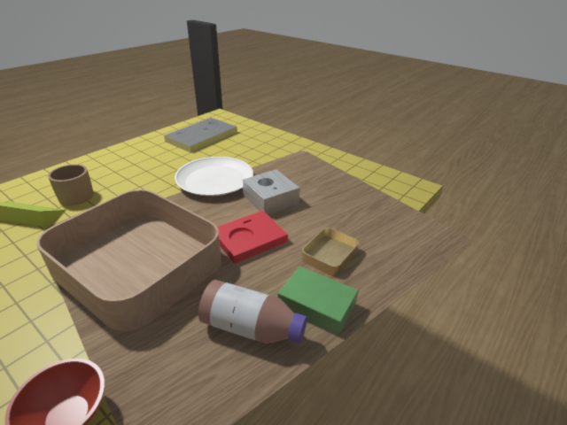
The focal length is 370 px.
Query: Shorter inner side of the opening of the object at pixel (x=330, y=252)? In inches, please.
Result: 2.3
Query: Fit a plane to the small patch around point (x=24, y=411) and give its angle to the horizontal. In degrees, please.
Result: 59
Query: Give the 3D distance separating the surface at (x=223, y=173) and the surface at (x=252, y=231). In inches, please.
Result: 8.3
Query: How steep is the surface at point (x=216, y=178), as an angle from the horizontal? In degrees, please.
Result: 0
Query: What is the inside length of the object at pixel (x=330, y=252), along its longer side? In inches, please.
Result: 2.8
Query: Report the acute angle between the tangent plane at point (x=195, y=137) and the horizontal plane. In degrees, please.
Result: 1
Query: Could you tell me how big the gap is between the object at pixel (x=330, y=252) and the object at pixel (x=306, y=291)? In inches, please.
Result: 1.2
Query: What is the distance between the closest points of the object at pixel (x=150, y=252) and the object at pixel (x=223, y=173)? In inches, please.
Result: 2.8
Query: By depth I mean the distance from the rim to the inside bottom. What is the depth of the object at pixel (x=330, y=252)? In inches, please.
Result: 0.6
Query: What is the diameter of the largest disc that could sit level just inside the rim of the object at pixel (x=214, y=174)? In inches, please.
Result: 5.6
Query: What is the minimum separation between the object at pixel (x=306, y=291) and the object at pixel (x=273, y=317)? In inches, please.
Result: 0.5
